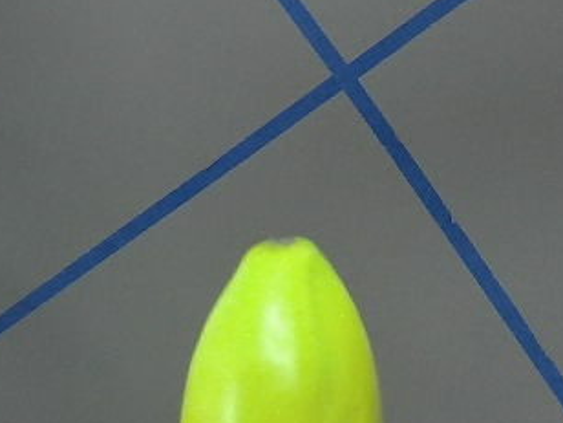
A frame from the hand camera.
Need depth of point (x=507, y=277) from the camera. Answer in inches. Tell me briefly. It's about 19.4 in away.
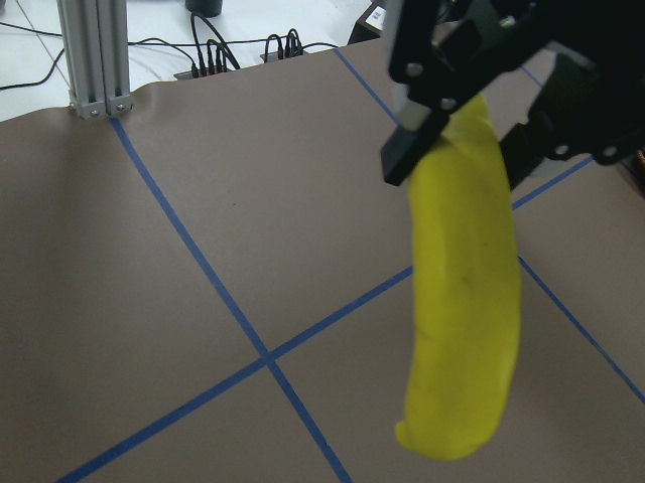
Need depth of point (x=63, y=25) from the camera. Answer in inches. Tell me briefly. It's about 18.9 in away.
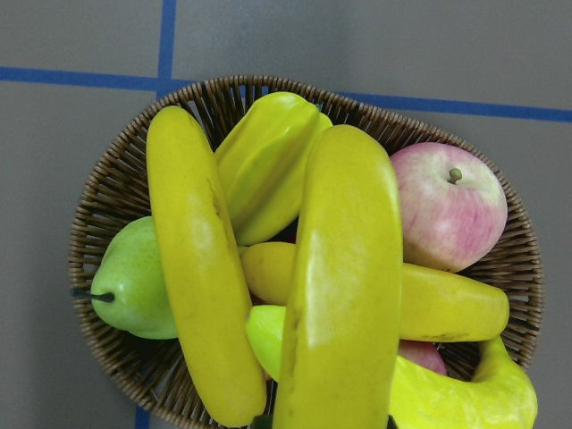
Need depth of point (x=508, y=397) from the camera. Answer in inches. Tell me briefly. It's about 8.8 in away.
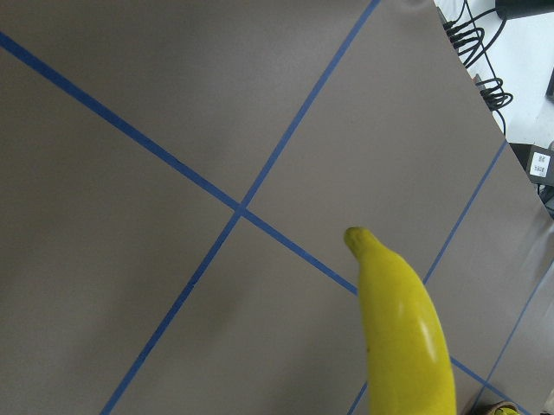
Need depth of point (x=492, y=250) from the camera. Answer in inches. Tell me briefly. It's about 31.9 in away.
